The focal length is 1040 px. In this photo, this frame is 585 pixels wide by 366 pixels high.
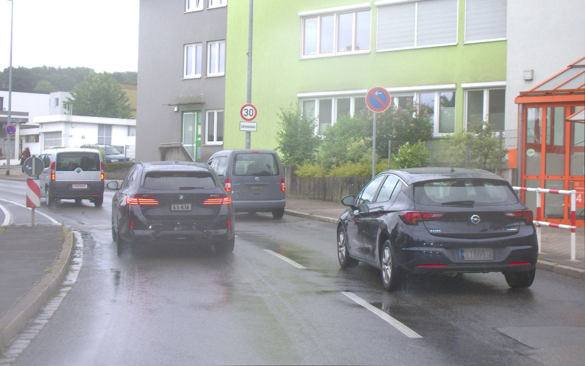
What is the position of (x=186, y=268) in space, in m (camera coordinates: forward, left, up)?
(15.72, 1.57, -1.34)

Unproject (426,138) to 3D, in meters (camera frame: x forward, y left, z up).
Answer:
(35.02, -4.56, 1.36)

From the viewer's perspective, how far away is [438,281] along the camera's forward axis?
11.4 metres

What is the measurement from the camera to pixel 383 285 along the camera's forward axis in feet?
43.3

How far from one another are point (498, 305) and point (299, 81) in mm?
31148

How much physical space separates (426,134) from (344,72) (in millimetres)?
6405

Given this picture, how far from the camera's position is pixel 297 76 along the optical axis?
138ft

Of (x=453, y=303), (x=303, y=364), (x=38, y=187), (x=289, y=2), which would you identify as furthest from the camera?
(x=289, y=2)

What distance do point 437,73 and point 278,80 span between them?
8.23m

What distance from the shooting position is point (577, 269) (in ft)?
44.9

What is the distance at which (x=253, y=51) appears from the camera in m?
43.9

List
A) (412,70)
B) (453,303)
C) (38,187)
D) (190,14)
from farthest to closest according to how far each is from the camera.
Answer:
(190,14) > (412,70) > (38,187) > (453,303)

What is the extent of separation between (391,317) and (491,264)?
1.74 m

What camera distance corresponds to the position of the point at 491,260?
37.4 ft

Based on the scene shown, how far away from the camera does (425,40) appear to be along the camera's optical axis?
37299 millimetres

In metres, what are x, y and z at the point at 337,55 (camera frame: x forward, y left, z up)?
(40.44, -1.81, 4.74)

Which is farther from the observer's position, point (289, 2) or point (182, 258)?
point (289, 2)

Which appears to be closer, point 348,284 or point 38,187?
point 348,284

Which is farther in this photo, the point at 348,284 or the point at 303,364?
the point at 348,284

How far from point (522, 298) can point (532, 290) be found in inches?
22.5

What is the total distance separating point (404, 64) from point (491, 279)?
27.2 metres

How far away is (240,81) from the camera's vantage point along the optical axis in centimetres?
4450

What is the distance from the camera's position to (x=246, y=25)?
4428 centimetres
